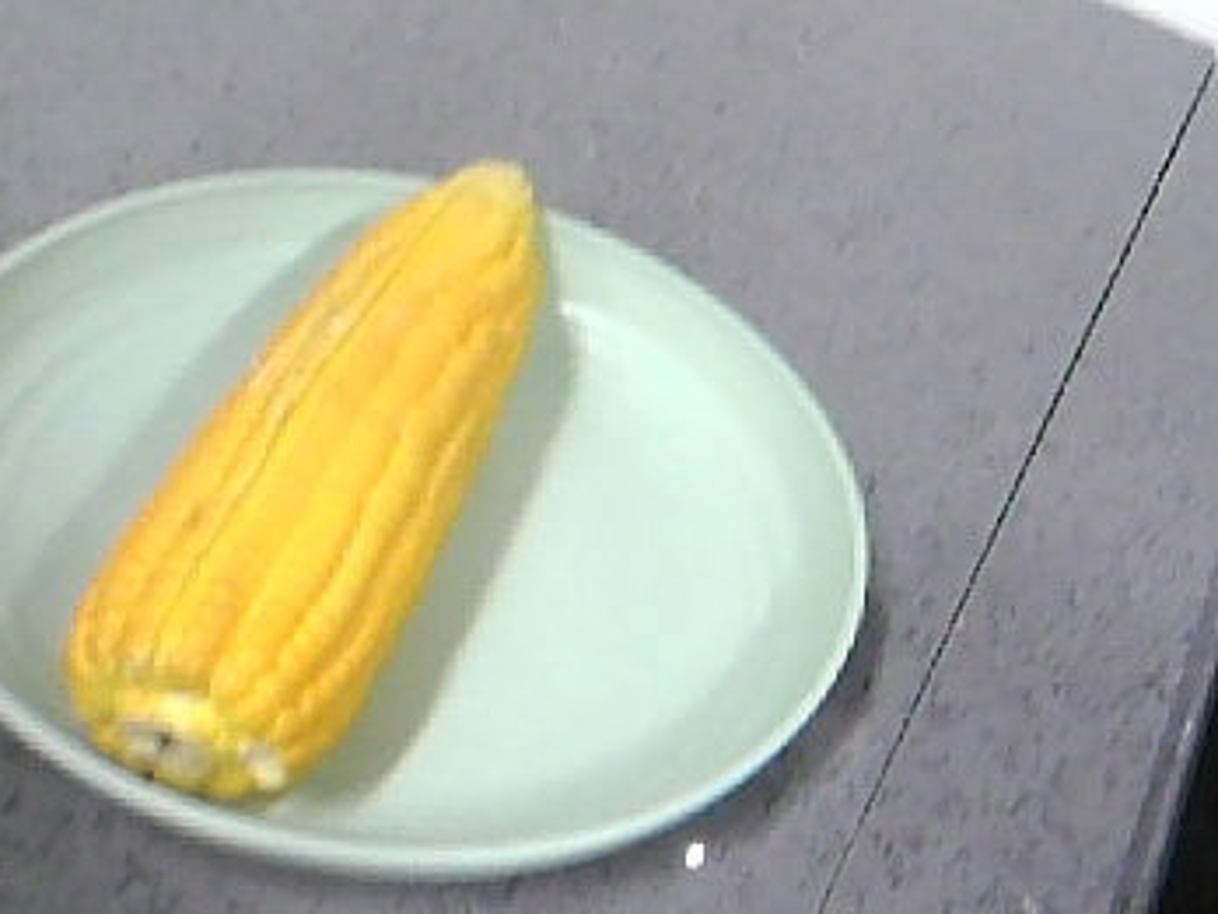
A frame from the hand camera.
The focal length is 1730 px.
[request] Give the depth of the plain yellow corn cob relative to the camera. Give it in millimeters. A rough figure will do. Return JSON.
[reply] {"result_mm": 295}
[request] Can you tell whether the plain yellow corn cob is broader than 30 millimeters? Return JSON.
[reply] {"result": true}
